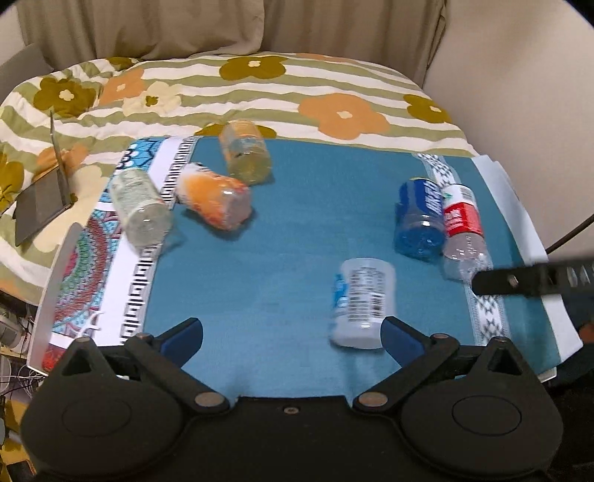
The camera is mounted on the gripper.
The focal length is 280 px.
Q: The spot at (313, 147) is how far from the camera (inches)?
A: approximately 16.7 in
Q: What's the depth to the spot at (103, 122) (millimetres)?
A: approximately 723 mm
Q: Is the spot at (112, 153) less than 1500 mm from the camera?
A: yes
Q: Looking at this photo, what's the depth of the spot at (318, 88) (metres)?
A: approximately 0.865 m
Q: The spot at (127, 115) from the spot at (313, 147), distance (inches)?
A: approximately 29.6 in
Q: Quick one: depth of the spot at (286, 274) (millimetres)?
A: approximately 309 mm
